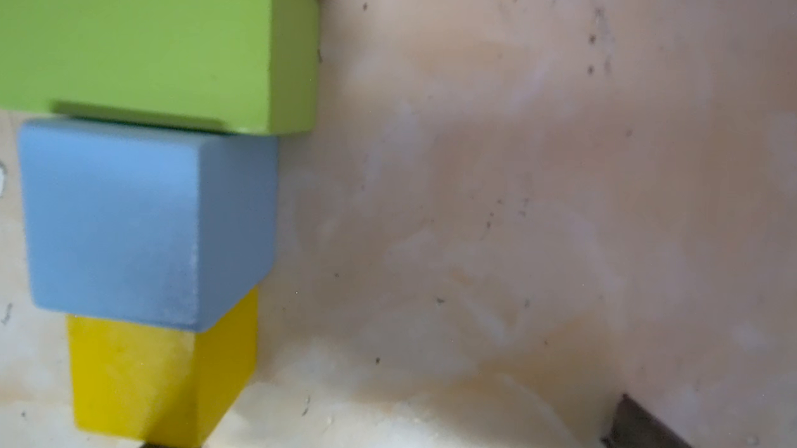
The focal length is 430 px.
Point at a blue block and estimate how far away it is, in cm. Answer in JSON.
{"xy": [150, 204], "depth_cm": 6.7}
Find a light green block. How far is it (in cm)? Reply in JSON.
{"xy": [116, 33], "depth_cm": 6.7}
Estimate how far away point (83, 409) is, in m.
0.082
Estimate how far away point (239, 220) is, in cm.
8.0
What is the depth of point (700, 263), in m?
0.089
